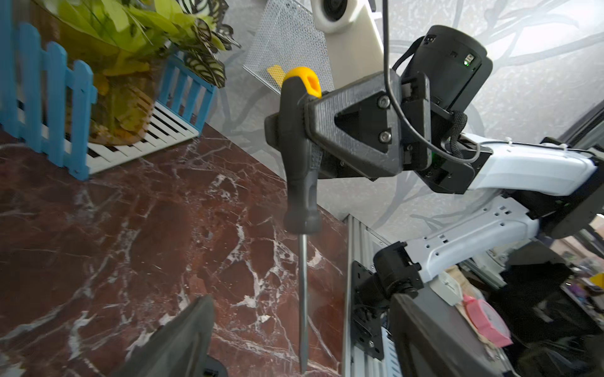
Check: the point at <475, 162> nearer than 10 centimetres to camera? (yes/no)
No.
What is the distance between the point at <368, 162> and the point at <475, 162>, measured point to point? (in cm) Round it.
20 centimetres.
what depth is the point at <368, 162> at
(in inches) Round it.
5 inches.
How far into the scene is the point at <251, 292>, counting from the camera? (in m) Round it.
0.35 metres.
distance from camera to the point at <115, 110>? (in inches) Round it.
14 inches.
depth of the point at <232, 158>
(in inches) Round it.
24 inches.
